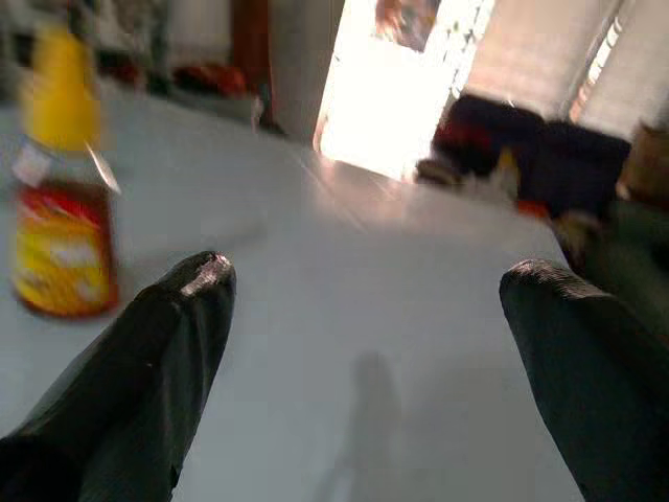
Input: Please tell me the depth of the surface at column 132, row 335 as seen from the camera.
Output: 6 cm
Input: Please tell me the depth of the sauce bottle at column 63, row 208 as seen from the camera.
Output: 21 cm
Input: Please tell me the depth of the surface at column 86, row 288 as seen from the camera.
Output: 23 cm
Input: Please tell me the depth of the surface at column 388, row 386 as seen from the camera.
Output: 26 cm
